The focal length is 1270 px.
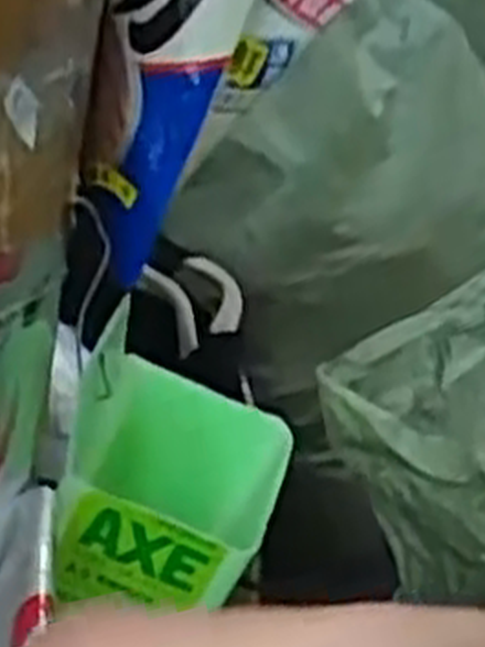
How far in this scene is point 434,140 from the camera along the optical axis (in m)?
1.229

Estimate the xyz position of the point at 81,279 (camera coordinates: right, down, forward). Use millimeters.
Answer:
(-63, -17, 504)

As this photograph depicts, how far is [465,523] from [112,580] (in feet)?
0.611

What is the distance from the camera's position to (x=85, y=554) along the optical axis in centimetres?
51.1

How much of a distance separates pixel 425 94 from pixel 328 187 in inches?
4.94

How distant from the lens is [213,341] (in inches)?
35.90

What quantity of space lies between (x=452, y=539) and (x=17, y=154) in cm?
32.9

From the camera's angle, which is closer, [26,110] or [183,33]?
[26,110]

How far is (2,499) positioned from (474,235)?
825mm

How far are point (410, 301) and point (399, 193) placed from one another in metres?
0.098

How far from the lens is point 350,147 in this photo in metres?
1.216

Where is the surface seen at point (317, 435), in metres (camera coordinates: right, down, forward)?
(0.069, 0.103, 1.173)

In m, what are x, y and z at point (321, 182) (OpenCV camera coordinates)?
(0.070, -0.125, 1.176)

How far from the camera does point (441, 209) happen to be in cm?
124.3

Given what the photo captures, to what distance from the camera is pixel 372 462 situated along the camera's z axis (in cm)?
62.3

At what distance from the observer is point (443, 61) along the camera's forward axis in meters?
1.238

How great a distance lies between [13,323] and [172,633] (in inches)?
5.54

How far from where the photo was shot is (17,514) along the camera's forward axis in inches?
18.68

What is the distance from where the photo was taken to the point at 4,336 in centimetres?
42.3
